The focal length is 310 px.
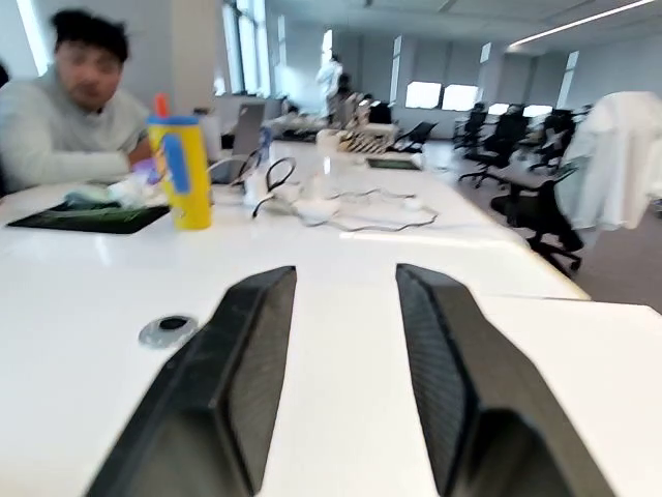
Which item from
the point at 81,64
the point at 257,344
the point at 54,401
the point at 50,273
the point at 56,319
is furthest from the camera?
the point at 81,64

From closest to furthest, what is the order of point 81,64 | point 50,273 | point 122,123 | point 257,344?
point 257,344 < point 50,273 < point 81,64 < point 122,123

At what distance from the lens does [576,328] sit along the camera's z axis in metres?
0.399

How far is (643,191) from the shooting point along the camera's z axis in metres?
1.427

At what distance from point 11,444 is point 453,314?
33.8 centimetres

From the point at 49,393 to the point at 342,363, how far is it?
261mm

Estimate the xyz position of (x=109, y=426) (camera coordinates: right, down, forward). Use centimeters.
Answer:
(-18.1, 13.0, 24.9)

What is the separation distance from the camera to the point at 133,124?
1216 millimetres

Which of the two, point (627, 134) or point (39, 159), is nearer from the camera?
point (39, 159)

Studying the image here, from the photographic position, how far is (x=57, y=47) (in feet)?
2.916

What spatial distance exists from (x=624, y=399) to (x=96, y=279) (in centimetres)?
64.1

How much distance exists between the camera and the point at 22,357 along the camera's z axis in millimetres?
303

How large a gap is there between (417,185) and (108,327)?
97.3 cm

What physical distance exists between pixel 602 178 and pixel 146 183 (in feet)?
5.822

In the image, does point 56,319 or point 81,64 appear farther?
point 81,64

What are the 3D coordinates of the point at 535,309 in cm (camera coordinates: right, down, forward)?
(27.3, 6.4, 43.5)

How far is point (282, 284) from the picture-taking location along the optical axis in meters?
0.080

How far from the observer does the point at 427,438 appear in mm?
71

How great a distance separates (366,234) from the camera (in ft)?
2.143

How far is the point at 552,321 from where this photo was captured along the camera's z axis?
0.412 meters

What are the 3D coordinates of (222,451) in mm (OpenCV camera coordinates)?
(-20, 34, 56)

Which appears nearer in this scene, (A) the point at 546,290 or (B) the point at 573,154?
(A) the point at 546,290

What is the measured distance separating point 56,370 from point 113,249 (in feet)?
0.930
